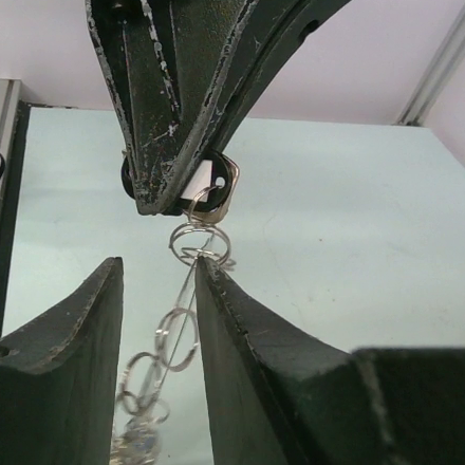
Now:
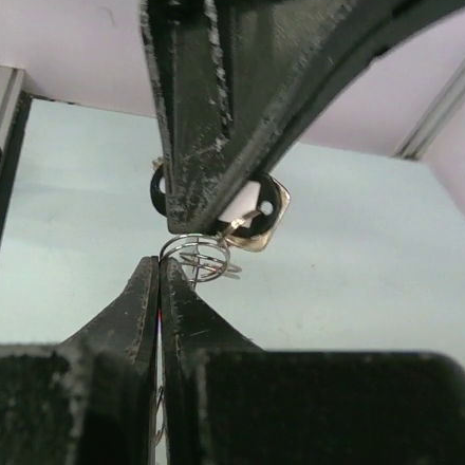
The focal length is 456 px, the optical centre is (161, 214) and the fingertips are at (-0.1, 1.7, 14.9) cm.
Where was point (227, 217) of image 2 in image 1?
[188, 194]
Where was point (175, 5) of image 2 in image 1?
[119, 7]
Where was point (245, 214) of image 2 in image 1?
[202, 190]
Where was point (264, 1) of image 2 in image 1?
out of view
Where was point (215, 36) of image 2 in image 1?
[153, 32]
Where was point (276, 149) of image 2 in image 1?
[223, 128]
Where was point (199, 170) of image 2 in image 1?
[156, 155]
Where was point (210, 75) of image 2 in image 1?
[156, 68]
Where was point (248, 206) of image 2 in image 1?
[205, 183]
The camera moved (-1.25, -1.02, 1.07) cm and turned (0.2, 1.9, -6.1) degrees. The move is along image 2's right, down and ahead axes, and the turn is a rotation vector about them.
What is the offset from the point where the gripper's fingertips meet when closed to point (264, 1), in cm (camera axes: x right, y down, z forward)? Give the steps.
Same point in image 1: out of view, so can't triangulate
Depth ≈ 13.2 cm
Right of the camera = (x - centre x) · depth / focal length = (264 - 161) · 13.2 / 456 = 3.0 cm
Down from the camera = (y - centre y) · depth / focal length = (1 - 214) · 13.2 / 456 = -6.2 cm
From the fingertips = (right, down, depth) - fingertips = (3.0, -6.2, 13.2) - (-0.1, 1.7, 14.9) = (3.1, -7.9, -1.7) cm
Would the fingertips close on that exact spot? no
